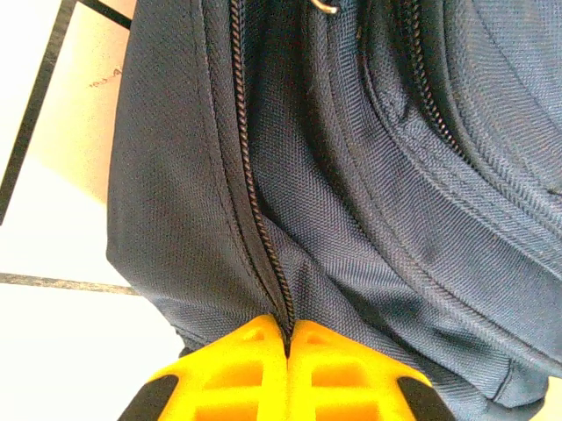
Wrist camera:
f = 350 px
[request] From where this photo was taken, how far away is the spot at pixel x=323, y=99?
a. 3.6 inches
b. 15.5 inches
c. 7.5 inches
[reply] a.
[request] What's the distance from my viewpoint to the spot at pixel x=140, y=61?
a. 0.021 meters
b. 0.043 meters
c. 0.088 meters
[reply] c.
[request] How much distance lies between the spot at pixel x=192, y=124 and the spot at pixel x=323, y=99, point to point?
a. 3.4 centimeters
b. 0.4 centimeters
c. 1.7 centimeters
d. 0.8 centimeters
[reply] a.
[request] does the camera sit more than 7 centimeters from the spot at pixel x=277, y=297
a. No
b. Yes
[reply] b.
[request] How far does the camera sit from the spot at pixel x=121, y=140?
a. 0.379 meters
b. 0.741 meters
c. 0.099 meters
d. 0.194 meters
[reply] c.
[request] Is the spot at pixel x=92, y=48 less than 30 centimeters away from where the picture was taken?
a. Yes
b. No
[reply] a.
